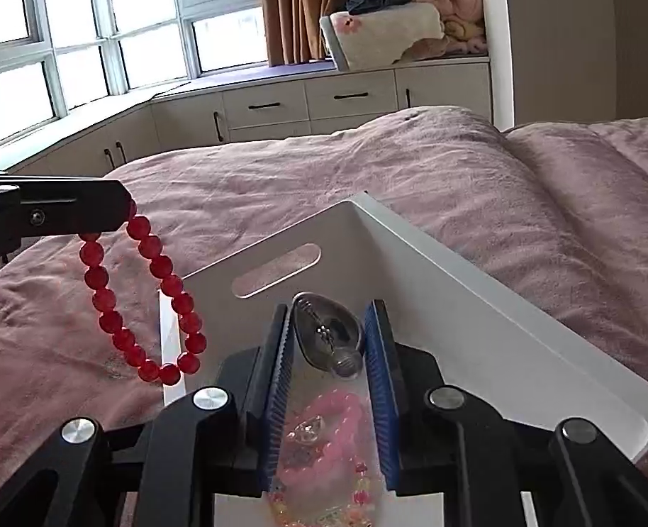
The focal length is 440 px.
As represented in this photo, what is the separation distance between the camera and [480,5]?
53.61 inches

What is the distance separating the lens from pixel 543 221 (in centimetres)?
37.1

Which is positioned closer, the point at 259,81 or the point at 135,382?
the point at 135,382

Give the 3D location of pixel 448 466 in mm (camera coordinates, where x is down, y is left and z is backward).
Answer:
(38, -22, -71)

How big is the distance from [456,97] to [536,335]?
1.561 metres

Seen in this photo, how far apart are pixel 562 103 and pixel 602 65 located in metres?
0.199

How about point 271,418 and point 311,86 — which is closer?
point 271,418

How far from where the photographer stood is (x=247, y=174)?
706 millimetres

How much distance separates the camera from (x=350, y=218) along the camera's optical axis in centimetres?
35.1

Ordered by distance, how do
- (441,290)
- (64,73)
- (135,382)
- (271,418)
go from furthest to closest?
(64,73)
(135,382)
(441,290)
(271,418)

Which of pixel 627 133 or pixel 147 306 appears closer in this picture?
pixel 147 306

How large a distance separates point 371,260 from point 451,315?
0.119 meters

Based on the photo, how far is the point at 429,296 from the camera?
27.4cm

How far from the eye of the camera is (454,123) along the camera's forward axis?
0.637 meters

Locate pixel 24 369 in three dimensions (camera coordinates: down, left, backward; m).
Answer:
(0.124, 0.313, -0.372)

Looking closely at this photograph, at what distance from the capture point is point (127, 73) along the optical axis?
2307 mm

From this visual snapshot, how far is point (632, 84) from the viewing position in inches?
45.49

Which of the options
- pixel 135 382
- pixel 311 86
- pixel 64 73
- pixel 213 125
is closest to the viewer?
pixel 135 382

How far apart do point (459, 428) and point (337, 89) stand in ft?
5.469

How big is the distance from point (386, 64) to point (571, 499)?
1.647 metres

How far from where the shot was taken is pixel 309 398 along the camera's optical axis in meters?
0.318

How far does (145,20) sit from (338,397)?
8.456 feet

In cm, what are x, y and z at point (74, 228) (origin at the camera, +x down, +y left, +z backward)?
(-0.9, 8.3, -12.7)
